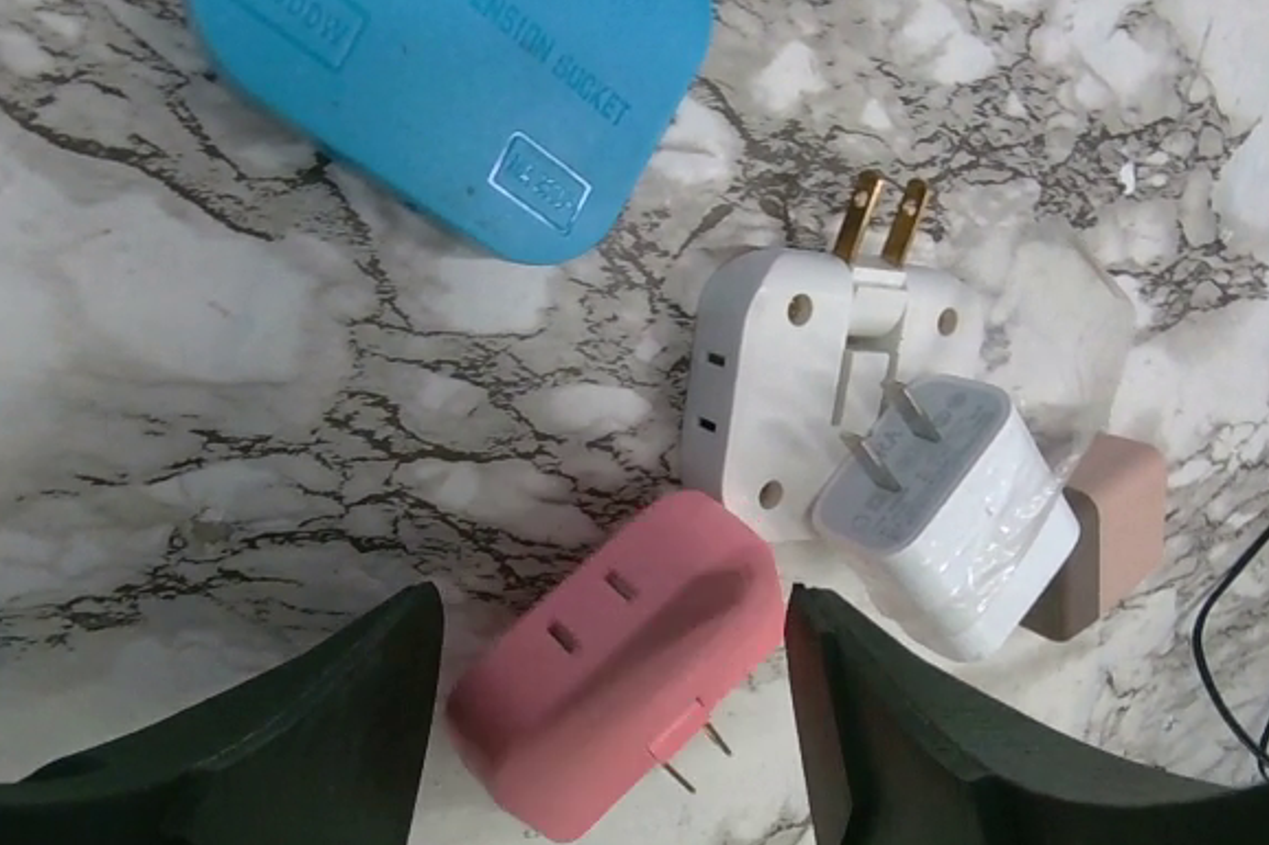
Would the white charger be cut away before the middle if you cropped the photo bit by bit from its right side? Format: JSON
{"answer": "yes"}

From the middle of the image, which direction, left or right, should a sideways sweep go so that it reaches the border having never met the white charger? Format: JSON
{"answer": "left"}

